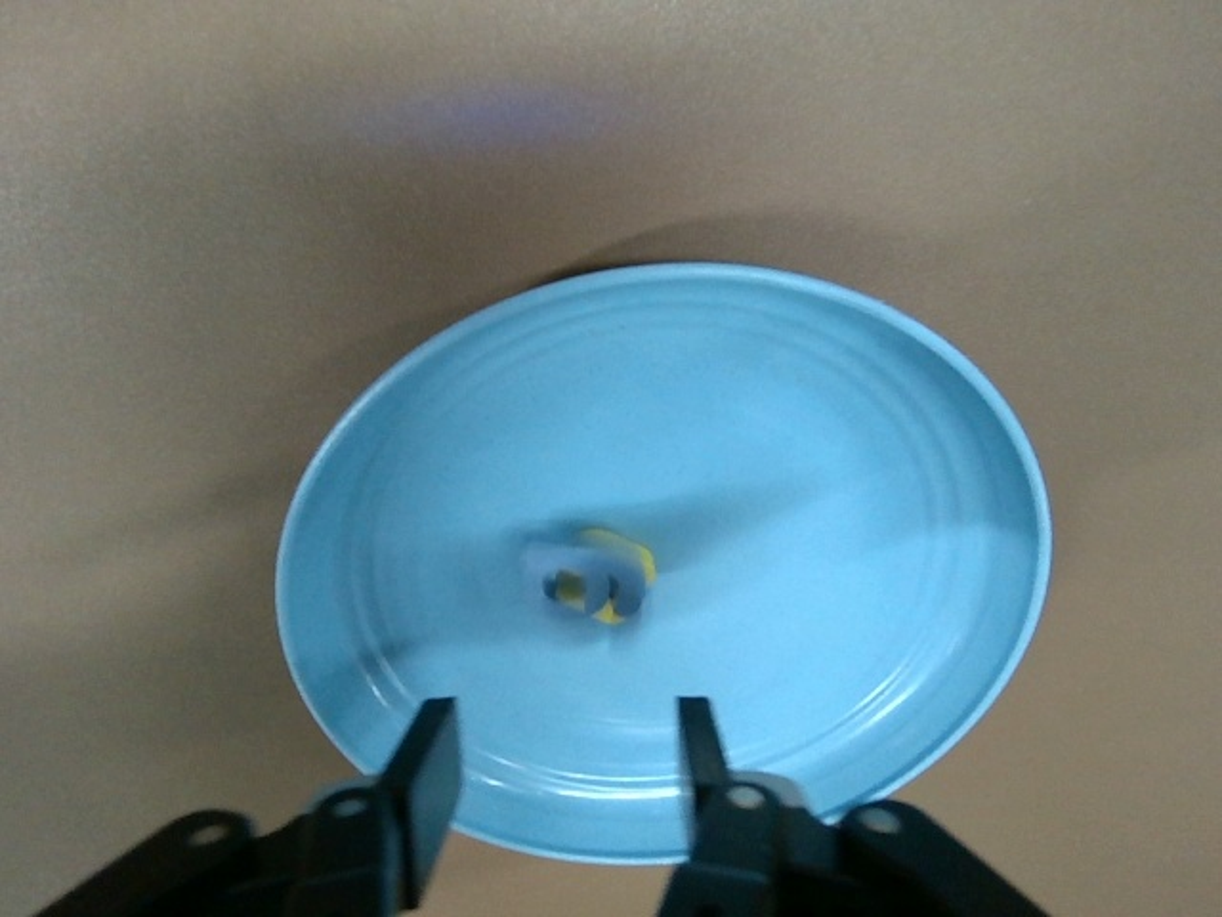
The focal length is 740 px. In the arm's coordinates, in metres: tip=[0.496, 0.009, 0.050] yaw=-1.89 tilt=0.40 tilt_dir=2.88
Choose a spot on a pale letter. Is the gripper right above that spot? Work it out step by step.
Pale letter: at (568, 575)
Going straight down, the gripper lands at: (569, 598)
Offset right in the image: about 0.000 m
Offset up in the image: about 0.006 m
Image right, in the arm's axes = (cos(yaw), sin(yaw)) = (cos(-1.89), sin(-1.89)) = (-0.314, -0.949)
Image up, in the arm's axes = (-sin(yaw), cos(yaw)) = (0.949, -0.314)
Move = offset right * image right + offset up * image up = 0.000 * (-0.314, -0.949) + 0.006 * (0.949, -0.314) = (0.006, -0.002) m
Goal = tip + move = (0.496, 0.009) + (0.006, -0.002) = (0.502, 0.007) m
Length of the move = sqrt(0.006^2 + (-0.002)^2) = 0.006 m
Lined up (within 0.02 m)? 0.006 < 0.02, so yes
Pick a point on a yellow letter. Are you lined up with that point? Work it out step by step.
Yellow letter: at (615, 566)
Going straight down, the gripper lands at: (569, 598)
Offset right in the image: about 0.013 m
Offset up in the image: about 0.012 m
Image right, in the arm's axes = (cos(yaw), sin(yaw)) = (cos(-1.89), sin(-1.89)) = (-0.314, -0.949)
Image up, in the arm's axes = (-sin(yaw), cos(yaw)) = (0.949, -0.314)
Move = offset right * image right + offset up * image up = 0.013 * (-0.314, -0.949) + 0.012 * (0.949, -0.314) = (0.007, -0.016) m
Goal = tip + move = (0.496, 0.009) + (0.007, -0.016) = (0.503, -0.007) m
Length of the move = sqrt(0.007^2 + (-0.016)^2) = 0.017 m
Lined up (within 0.02 m)? 0.017 < 0.02, so yes
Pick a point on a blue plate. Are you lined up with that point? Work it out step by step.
Blue plate: at (860, 478)
Going straight down, the gripper lands at: (569, 598)
Offset right in the image: about 0.078 m
Offset up in the image: about 0.032 m
Image right, in the arm's axes = (cos(yaw), sin(yaw)) = (cos(-1.89), sin(-1.89)) = (-0.314, -0.949)
Image up, in the arm's axes = (-sin(yaw), cos(yaw)) = (0.949, -0.314)
Move = offset right * image right + offset up * image up = 0.078 * (-0.314, -0.949) + 0.032 * (0.949, -0.314) = (0.006, -0.084) m
Goal = tip + move = (0.496, 0.009) + (0.006, -0.084) = (0.502, -0.075) m
Length of the move = sqrt(0.006^2 + (-0.084)^2) = 0.084 m
Lined up (within 0.02 m)? 0.084 >= 0.02, so no
